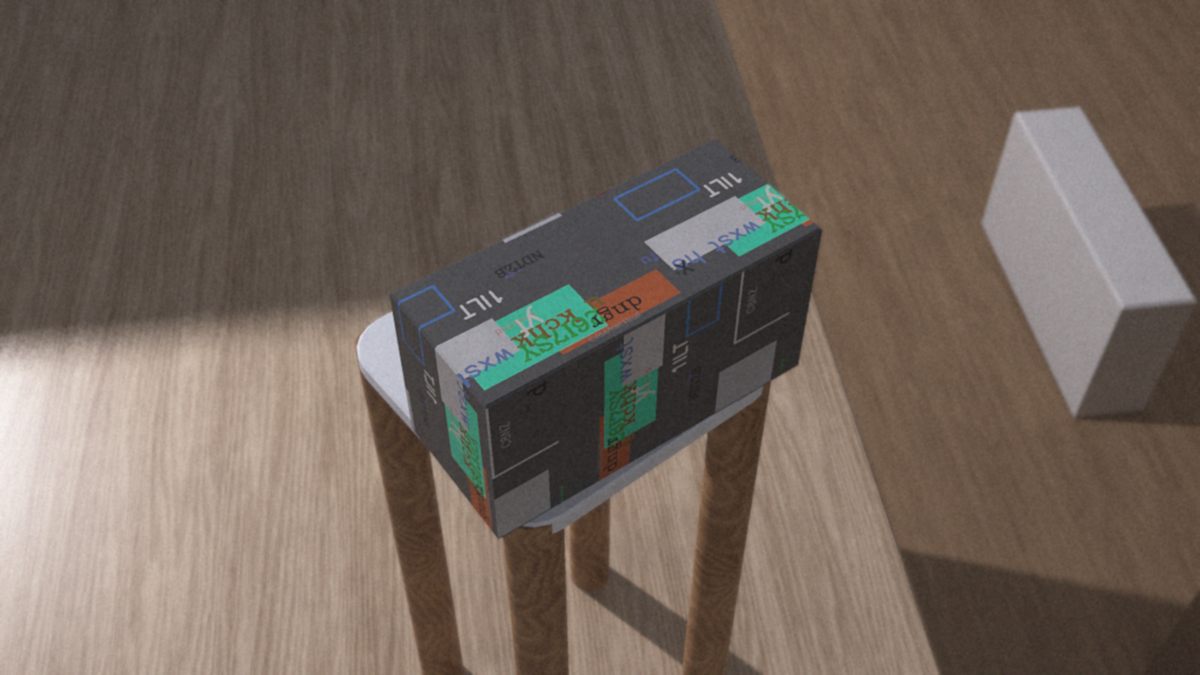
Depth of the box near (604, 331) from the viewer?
In this image, the depth of the box near (604, 331) is roughly 38.6 cm.
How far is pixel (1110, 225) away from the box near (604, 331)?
In the real scene, pixel (1110, 225) and the box near (604, 331) are separated by 159.3 cm, point to point.
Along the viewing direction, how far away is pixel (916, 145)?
From the viewpoint of this photo, pixel (916, 145) is 228.2 cm away.
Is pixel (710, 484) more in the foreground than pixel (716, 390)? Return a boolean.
false
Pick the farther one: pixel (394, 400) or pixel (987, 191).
Of the pair pixel (394, 400) and pixel (987, 191), the one farther out is pixel (987, 191).
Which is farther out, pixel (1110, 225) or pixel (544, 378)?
Between pixel (544, 378) and pixel (1110, 225), the one that lies farther from the camera is pixel (1110, 225).
